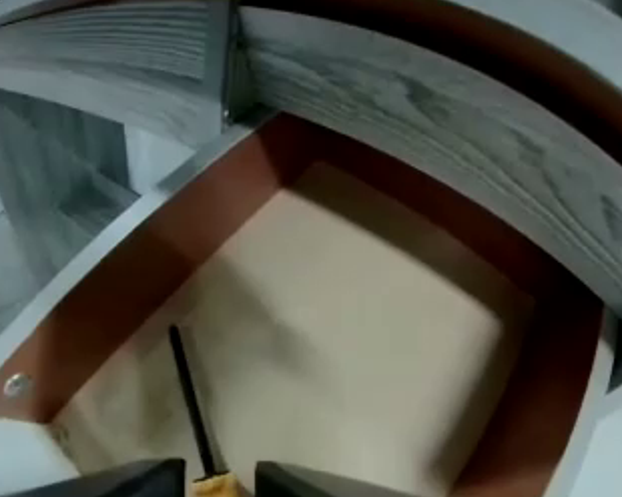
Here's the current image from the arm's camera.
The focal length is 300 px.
Can you tell how far the spot at (99, 113) is from the camera? I need it in centimeters. Roughly is fine. 18 centimeters.
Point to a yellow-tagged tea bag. I don't see the yellow-tagged tea bag anywhere in the frame.
What's the range from the camera to the open drawer at (390, 315)? I need it in centimeters. Roughly is fine. Around 16 centimeters.
Please compute the straight-line distance between the spot at (87, 101) and the spot at (89, 239). I need it in centimeters. Roughly is fine. Best guess: 59 centimeters.
